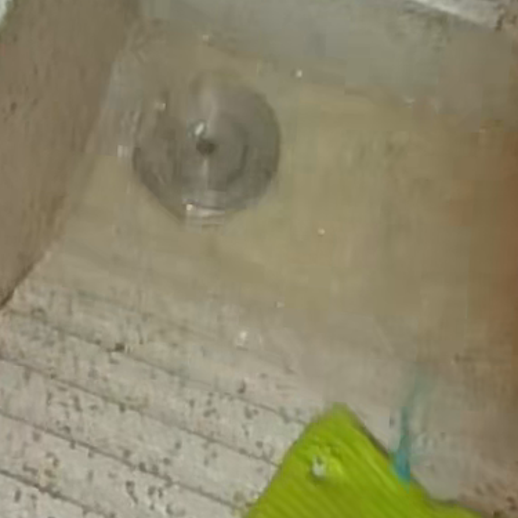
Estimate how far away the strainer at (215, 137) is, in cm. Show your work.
Endpoints: (132, 147), (281, 147)
True span ≈ 10.7 cm
Span in the image = 281 - 132 = 149 px
Focal length ≈ 850 px
Depth = focal length * true span / span in the image = 850 * 10.7 / 149 = 61.0 cm
